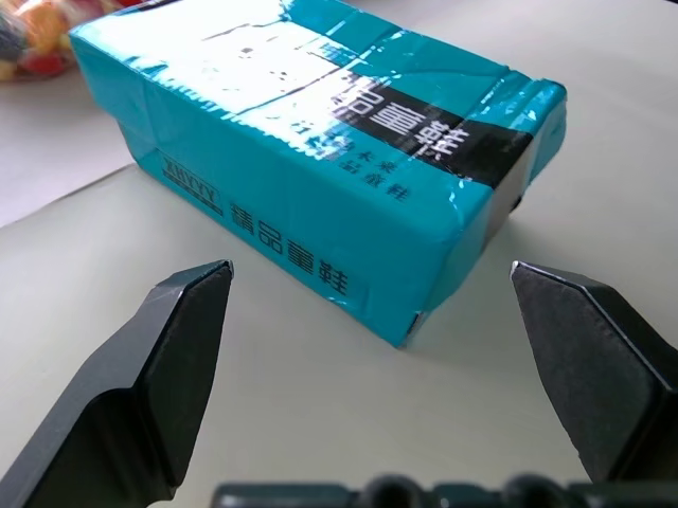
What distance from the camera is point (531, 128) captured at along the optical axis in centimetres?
17.4

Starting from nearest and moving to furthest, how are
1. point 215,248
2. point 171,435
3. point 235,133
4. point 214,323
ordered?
point 171,435 < point 214,323 < point 235,133 < point 215,248

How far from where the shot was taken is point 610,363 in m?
0.068

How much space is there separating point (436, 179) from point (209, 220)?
0.135 m

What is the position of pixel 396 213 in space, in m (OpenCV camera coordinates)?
(0.019, -0.015, 0.143)

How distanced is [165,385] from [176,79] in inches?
6.17

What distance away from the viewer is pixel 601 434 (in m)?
0.070

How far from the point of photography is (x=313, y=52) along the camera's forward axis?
201 mm

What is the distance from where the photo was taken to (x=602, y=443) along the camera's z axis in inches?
2.76

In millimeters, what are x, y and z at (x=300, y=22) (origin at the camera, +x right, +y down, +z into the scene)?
(-21, -123, 217)

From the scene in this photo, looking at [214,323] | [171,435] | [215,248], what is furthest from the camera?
[215,248]

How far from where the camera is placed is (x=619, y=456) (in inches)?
2.60

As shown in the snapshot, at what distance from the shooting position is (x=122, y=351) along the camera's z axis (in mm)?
65

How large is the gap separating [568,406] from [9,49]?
0.366 meters

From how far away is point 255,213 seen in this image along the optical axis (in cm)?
19.6

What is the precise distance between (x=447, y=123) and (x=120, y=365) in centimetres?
15.4

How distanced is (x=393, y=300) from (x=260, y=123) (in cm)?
8.9

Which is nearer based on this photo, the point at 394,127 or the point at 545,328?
the point at 545,328

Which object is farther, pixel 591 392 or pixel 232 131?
pixel 232 131

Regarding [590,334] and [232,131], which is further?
[232,131]

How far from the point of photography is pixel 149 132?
209mm

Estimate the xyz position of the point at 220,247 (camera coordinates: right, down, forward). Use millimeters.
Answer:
(-64, -5, 224)

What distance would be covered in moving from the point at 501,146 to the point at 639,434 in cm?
12.7
